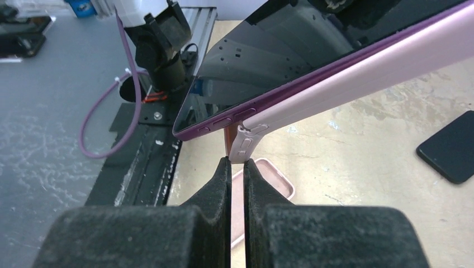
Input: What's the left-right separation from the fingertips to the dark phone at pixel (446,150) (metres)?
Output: 0.305 metres right
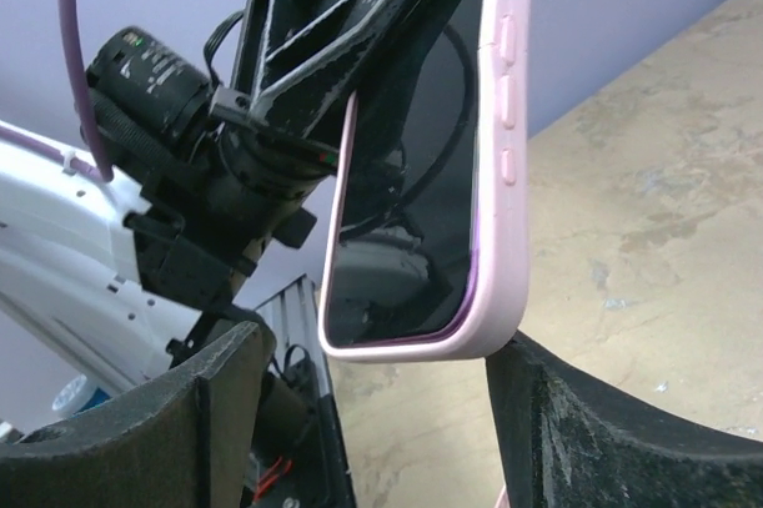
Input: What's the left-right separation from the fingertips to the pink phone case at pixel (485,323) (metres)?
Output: 0.021 metres right
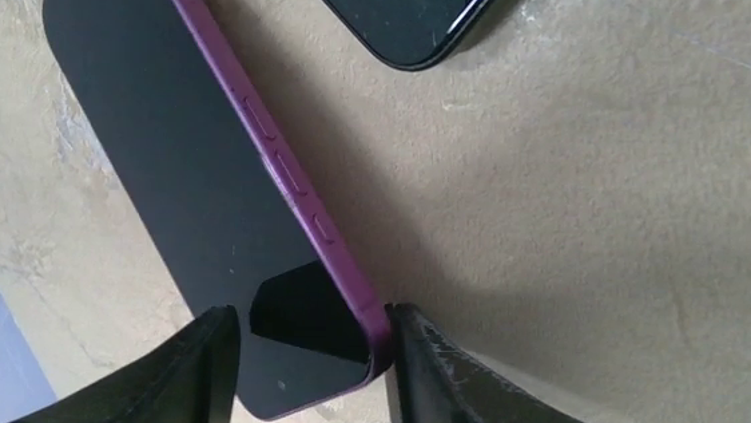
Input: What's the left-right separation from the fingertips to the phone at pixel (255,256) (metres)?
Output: 0.016 metres left
